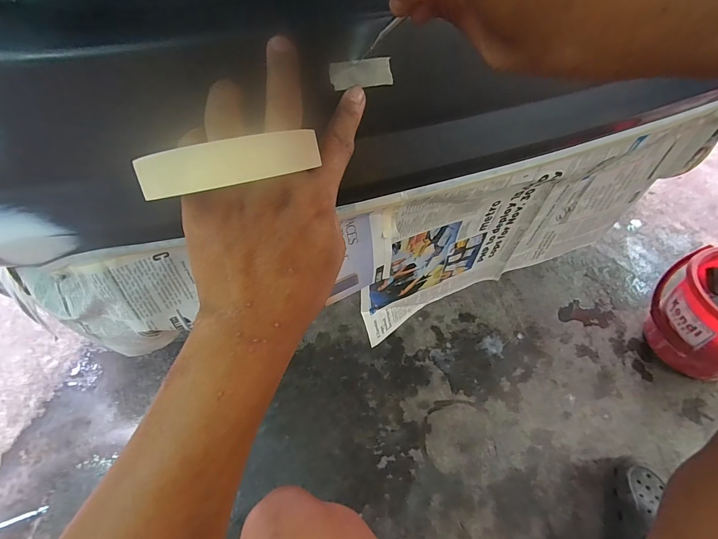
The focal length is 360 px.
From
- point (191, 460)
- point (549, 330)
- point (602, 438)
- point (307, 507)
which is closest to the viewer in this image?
point (191, 460)

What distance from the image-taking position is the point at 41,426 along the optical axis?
2.685 feet

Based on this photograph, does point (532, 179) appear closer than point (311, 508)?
Yes

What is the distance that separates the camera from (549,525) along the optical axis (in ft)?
2.208

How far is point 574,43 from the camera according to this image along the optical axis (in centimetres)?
13.0

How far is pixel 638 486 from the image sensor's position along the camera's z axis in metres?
0.667

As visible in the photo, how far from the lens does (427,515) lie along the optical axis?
2.269 feet

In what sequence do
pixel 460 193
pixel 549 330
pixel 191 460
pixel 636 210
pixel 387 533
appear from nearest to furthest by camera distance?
pixel 191 460 < pixel 460 193 < pixel 387 533 < pixel 549 330 < pixel 636 210

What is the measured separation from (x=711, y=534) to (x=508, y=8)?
1.511ft

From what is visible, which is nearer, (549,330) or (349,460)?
(349,460)

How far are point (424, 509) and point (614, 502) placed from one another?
1.157ft

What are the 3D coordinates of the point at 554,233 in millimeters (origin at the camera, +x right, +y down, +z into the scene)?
(337, -63, 615)

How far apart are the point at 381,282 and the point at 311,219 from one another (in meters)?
0.300

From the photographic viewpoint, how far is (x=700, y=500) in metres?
0.337

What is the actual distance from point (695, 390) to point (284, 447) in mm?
941

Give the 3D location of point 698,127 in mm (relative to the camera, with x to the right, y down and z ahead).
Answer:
(483, -201, 508)

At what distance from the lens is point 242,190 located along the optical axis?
0.198 metres

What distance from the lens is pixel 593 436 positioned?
2.504ft

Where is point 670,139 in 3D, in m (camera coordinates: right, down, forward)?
(0.457, -0.190, 0.524)

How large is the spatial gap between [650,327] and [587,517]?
0.480 meters

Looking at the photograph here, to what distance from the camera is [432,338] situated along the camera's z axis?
92.3 cm

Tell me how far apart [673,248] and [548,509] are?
89.6 cm

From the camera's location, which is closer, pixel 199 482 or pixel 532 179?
pixel 199 482
